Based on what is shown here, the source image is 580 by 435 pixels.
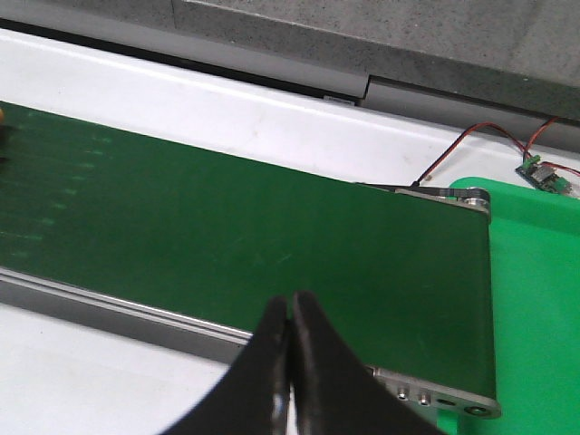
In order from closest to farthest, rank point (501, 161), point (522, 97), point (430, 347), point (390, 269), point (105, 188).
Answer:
point (430, 347), point (390, 269), point (105, 188), point (522, 97), point (501, 161)

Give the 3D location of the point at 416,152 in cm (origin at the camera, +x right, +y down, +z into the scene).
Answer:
(14.3, -6.0, 49.3)

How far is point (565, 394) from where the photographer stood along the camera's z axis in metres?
0.34

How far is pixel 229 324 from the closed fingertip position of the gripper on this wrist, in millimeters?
182

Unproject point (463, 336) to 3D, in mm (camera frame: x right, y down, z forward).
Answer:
(116, 85, 296)

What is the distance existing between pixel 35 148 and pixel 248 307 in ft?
0.72

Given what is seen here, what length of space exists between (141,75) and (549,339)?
497 millimetres

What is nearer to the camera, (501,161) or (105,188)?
(105,188)

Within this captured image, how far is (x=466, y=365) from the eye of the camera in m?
0.28

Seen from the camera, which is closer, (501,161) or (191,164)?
(191,164)

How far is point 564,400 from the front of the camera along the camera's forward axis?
1.108 ft

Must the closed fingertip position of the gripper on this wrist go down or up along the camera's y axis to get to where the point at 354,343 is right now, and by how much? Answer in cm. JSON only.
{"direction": "down", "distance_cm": 5.6}

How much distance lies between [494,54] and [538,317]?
26.1cm

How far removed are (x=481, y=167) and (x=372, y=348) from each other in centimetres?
28.9

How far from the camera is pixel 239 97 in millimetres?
525

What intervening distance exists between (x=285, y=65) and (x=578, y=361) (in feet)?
1.33

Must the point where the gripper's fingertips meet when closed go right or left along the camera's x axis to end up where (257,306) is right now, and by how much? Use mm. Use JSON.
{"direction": "left", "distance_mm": 22}

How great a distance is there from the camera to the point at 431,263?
0.33m

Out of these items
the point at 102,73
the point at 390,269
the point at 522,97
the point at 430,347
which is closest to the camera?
the point at 430,347

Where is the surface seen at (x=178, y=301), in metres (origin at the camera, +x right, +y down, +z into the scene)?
(-0.071, 0.062, 0.295)

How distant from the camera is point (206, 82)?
0.54m

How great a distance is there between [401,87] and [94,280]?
0.38 metres

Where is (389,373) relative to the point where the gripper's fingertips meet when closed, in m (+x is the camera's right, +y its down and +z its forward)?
(0.060, 0.071, 0.160)

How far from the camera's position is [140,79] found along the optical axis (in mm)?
530

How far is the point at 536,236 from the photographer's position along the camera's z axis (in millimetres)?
433

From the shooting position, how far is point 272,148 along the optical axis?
480 mm

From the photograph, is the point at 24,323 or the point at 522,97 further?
the point at 522,97
